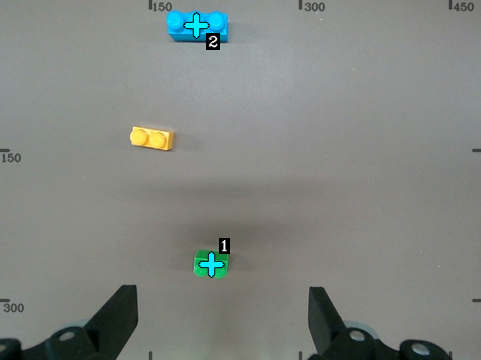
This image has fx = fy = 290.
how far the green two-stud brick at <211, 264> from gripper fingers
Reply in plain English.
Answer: Around 40.2 cm, I'd say.
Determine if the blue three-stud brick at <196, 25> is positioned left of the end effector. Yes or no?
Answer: yes
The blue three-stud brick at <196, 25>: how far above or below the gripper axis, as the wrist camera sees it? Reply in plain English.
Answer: Target offset 28.3 cm up.
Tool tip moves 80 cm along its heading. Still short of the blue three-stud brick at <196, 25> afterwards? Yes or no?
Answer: no
